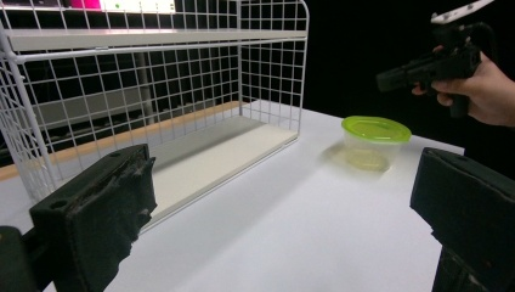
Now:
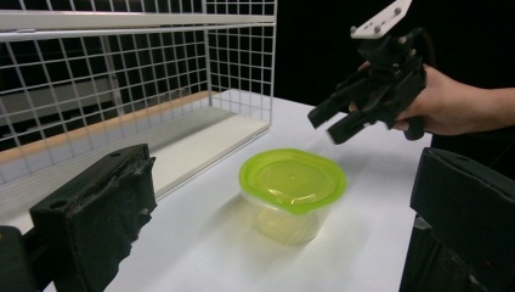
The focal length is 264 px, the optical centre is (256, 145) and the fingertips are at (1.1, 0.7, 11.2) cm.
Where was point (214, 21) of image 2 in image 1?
[248, 37]
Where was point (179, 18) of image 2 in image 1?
[216, 35]
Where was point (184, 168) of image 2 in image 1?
[211, 176]
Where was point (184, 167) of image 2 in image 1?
[211, 175]
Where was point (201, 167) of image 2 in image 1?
[228, 175]
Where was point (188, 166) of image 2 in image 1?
[216, 174]
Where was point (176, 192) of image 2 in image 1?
[203, 199]
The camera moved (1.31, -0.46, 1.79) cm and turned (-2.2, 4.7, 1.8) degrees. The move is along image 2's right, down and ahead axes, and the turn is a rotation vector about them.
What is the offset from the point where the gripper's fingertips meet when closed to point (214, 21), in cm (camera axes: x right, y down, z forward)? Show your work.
Match in image 1: (248, 37)
Lens distortion: small
Corrected for the turn = (248, 37) rotated by (2.2, -4.7, -1.8) degrees = (222, 25)
Parallax in x = 222 - 214 = 8 px, too small to triangulate
Estimated depth ≈ 31.2 cm
Right of the camera = (x - centre x) × depth / focal length = (214 - 256) × 31.2 / 264 = -5.0 cm
Down from the camera = (y - centre y) × depth / focal length = (21 - 145) × 31.2 / 264 = -14.7 cm
From the fingertips = (right, down, depth) - fingertips = (-5.0, -14.7, 31.2) - (1.1, 0.7, 11.2) = (-6.1, -15.4, 20.0) cm
Between the fingers? no
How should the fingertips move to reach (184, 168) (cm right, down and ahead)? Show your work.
Match in image 1: (211, 176)
Lens distortion: small
Corrected for the turn = (211, 176) rotated by (2.2, -4.7, -1.8) degrees = (189, 168)
Parallax in x = 189 - 184 = 5 px, too small to triangulate
Estimated depth ≈ 35.5 cm
Right of the camera = (x - centre x) × depth / focal length = (184 - 256) × 35.5 / 264 = -9.7 cm
Down from the camera = (y - centre y) × depth / focal length = (168 - 145) × 35.5 / 264 = 3.1 cm
From the fingertips = (right, down, depth) - fingertips = (-9.7, 3.1, 35.5) - (1.1, 0.7, 11.2) = (-10.8, 2.4, 24.3) cm
Between the fingers? no
